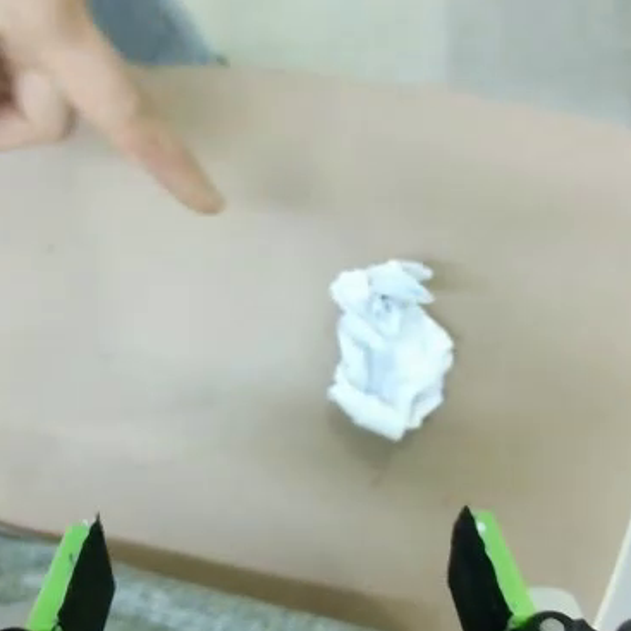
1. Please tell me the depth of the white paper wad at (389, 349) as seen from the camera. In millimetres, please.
Roughly 256 mm.
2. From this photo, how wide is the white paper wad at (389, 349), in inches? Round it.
I'd estimate 2 in.
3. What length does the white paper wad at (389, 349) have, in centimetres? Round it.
It's 8 cm long.
